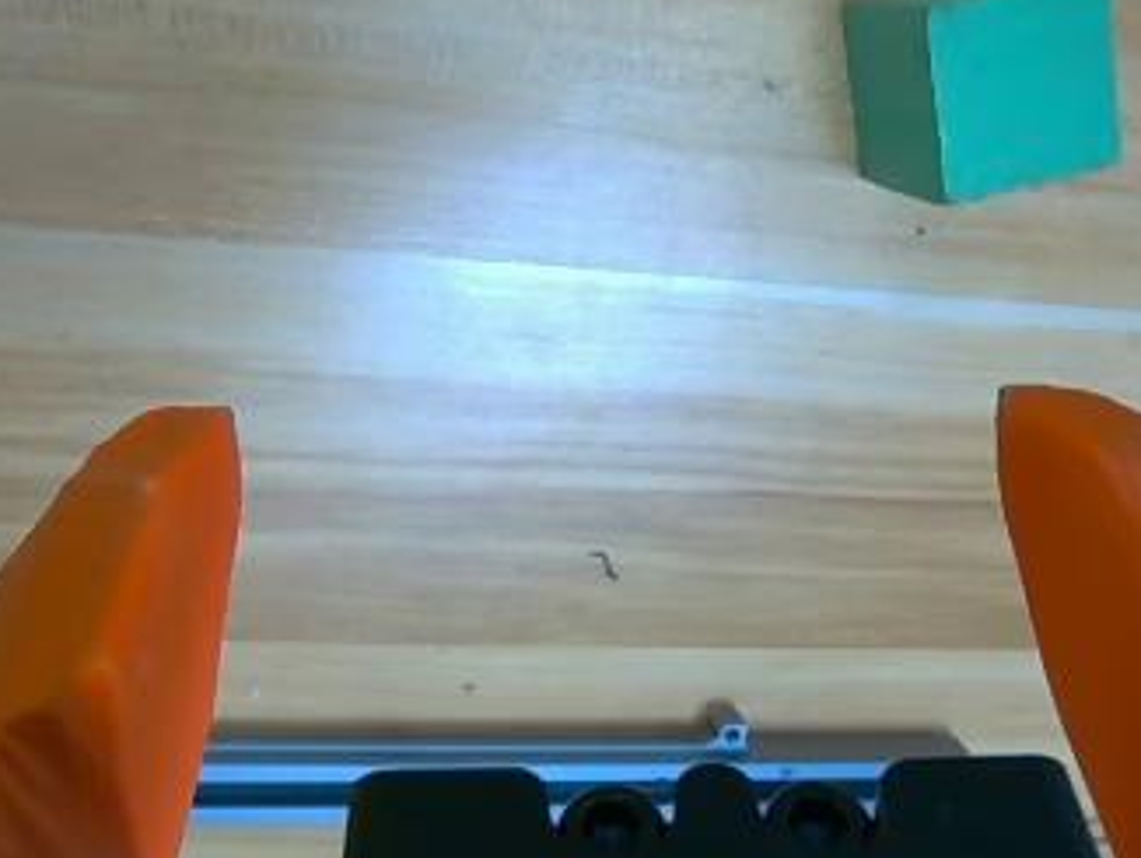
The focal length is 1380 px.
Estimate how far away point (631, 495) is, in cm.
32.4
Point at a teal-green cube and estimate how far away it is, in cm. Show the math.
Position in the image: (985, 71)
Endpoints: (856, 100), (1113, 73)
Apparent size = √((1113 - 856)² + (100 - 73)²) = 258 px
Real size ≈ 5.2 cm
Distance = focal length × real size / apparent size = 1380 × 5.2 / 258 = 27.8 cm
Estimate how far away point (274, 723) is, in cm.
32.0
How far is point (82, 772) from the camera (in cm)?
9.6
